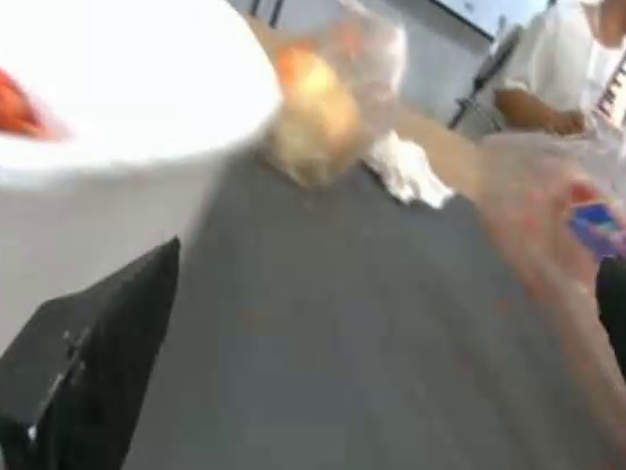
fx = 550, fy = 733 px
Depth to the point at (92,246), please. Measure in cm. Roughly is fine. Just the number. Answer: 14
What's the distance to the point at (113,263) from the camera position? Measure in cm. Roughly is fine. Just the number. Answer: 15
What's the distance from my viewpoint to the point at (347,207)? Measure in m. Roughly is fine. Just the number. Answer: 0.41
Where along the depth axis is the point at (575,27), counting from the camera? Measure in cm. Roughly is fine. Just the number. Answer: 195
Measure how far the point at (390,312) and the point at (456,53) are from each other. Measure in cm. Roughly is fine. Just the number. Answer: 328
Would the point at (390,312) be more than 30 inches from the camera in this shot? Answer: No.
